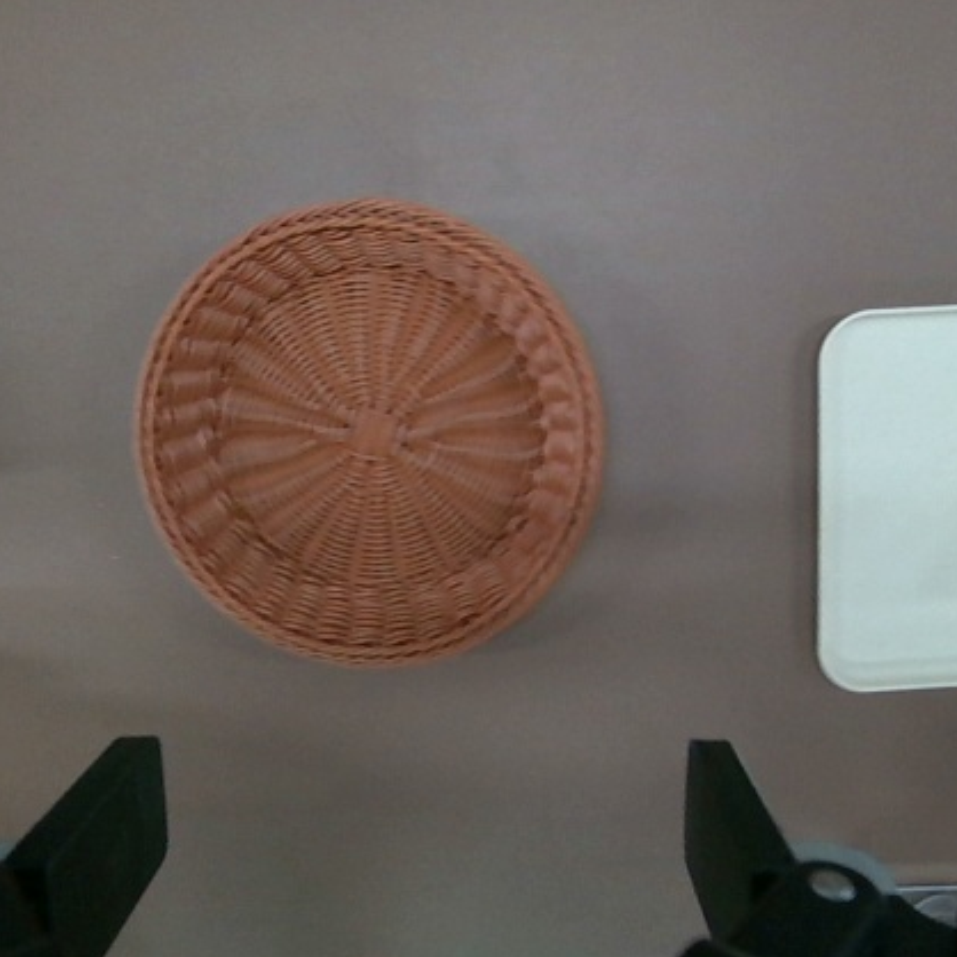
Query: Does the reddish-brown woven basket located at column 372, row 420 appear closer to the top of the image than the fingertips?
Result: Yes.
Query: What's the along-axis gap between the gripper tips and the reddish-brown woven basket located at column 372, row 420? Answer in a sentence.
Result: Looking down the gripper's axis, the fingertips are behind the reddish-brown woven basket located at column 372, row 420 by 17.3 inches.
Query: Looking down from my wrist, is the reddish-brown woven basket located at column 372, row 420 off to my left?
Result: yes
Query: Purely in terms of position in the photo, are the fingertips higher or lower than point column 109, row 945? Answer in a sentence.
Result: The fingertips are higher in the photo.
